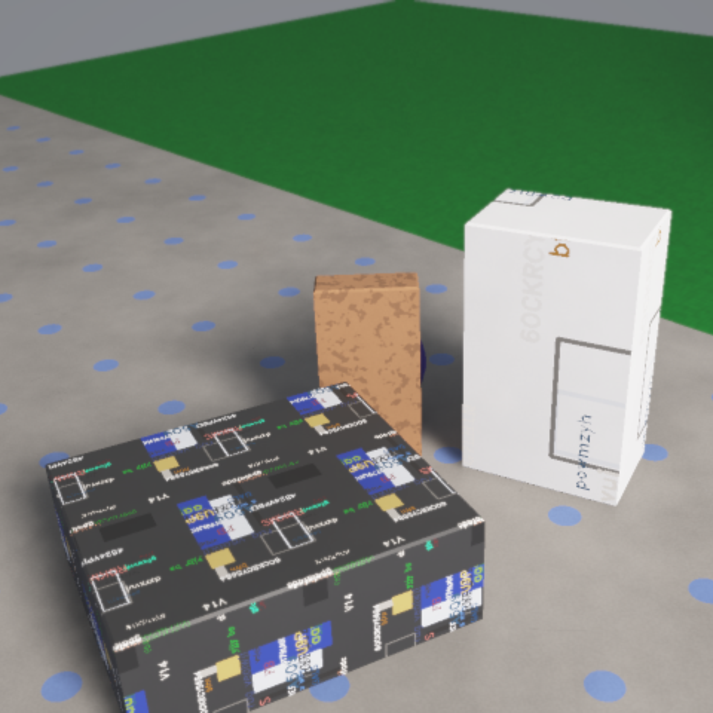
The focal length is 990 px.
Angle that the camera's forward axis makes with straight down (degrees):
62°
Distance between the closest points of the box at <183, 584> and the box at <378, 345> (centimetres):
0.5 cm
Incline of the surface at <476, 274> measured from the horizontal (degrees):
90°
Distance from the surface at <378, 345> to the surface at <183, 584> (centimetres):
12.2 cm
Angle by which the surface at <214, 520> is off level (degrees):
0°
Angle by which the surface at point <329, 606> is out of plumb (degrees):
0°
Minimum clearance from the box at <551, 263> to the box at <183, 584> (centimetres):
3.6 cm
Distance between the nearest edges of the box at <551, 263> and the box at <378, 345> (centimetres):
1.6 cm
